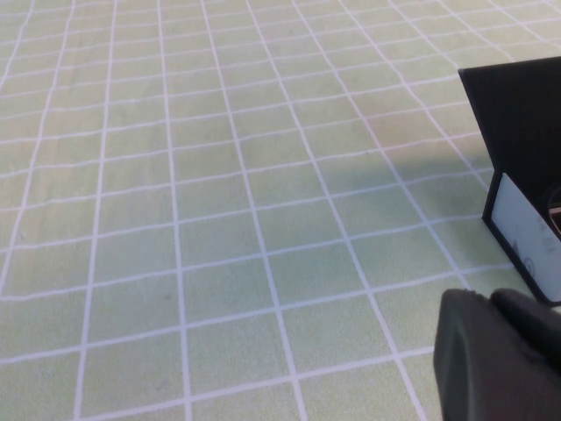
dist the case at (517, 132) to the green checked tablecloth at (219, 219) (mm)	169
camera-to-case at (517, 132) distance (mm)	265
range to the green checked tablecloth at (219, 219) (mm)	319
